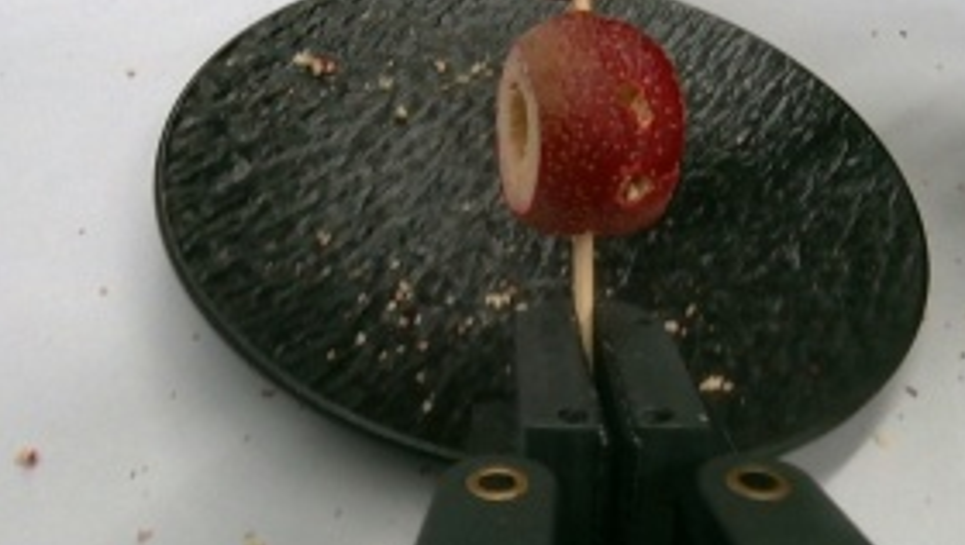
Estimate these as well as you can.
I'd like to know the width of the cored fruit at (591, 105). It measures about 2.2 cm.
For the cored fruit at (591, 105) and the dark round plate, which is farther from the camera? The farther one is the dark round plate.
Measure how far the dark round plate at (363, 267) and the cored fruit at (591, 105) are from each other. They're about 11.5 cm apart.
